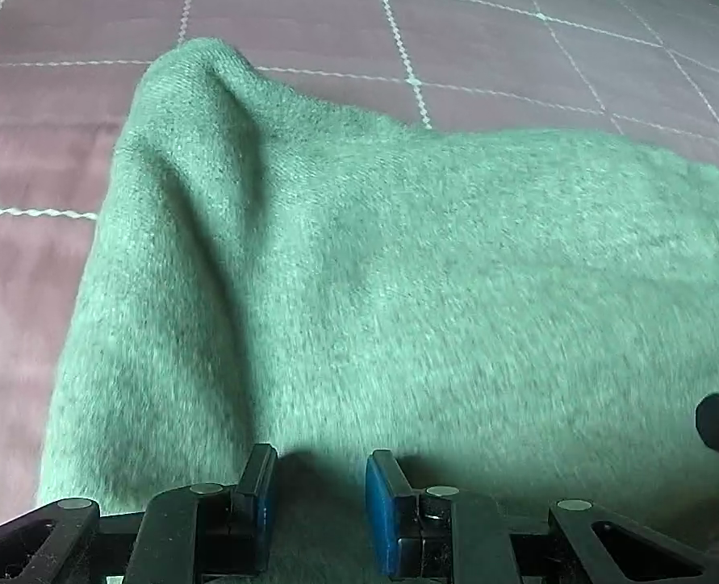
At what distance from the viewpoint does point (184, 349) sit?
0.164m

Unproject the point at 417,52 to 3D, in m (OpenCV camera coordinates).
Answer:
(0.038, -0.153, 0.362)

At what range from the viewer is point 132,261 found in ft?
0.580

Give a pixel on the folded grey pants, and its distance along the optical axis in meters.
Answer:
(403, 280), 0.209 meters

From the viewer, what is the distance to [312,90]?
30.6 centimetres

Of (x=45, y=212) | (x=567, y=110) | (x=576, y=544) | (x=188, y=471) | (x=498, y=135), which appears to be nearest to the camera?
(x=576, y=544)

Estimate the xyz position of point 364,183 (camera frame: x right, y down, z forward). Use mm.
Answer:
(2, -43, 236)

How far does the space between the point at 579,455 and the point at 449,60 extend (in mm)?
272

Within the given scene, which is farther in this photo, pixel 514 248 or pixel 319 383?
pixel 514 248

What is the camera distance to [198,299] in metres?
0.178

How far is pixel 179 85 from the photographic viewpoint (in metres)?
0.232

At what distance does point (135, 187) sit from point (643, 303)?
7.66 inches

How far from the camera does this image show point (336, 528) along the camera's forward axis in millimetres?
144

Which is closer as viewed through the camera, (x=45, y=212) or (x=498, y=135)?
(x=45, y=212)

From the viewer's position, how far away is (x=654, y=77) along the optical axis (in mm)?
438

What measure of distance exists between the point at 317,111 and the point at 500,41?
216mm

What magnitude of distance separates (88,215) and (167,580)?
0.589ft

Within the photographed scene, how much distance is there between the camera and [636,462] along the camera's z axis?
0.569 ft
